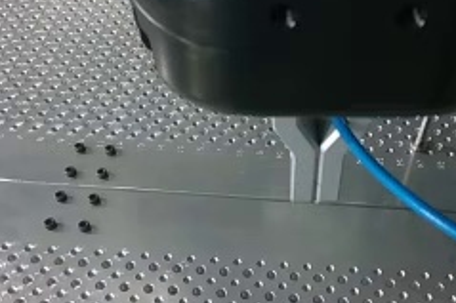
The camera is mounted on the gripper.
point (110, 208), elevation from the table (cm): 0.0
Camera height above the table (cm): 43.5
